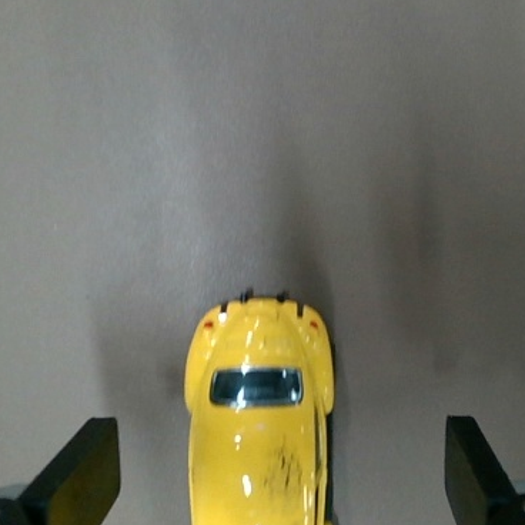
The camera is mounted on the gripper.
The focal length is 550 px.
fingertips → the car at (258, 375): 2.2 centimetres
